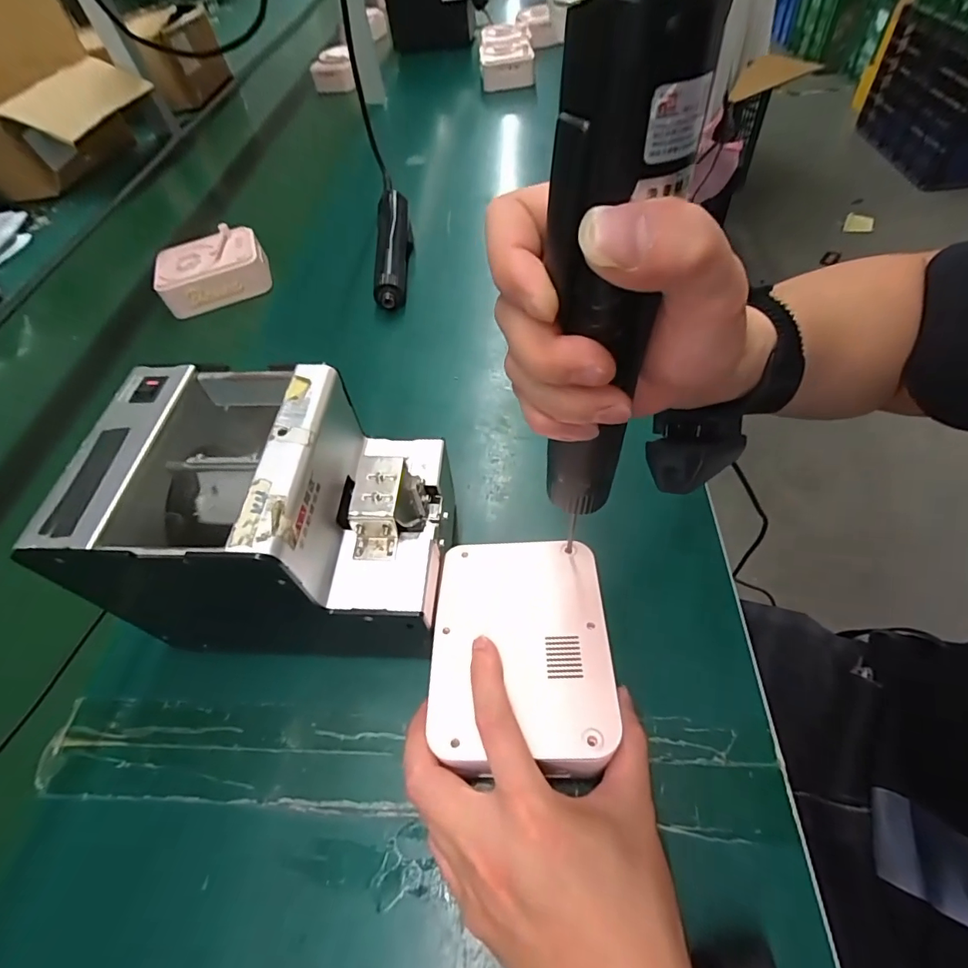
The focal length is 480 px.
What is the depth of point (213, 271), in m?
0.589
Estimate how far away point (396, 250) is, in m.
0.561
